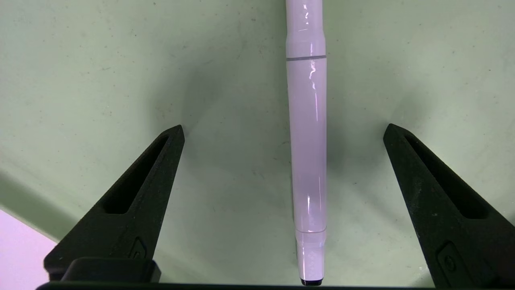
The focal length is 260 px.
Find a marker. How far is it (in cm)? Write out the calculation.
Location: (307, 140)
Edge pixels: (290, 143), (326, 141)
Apparent size = √((326 - 290)² + (143 - 141)²) = 36 px
True size ≈ 1.5 cm
Distance = focal length × true size / apparent size = 260 × 1.5 / 36 = 10.8 cm
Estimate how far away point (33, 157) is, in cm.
13.0
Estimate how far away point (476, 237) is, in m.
0.07
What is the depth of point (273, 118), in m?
0.12
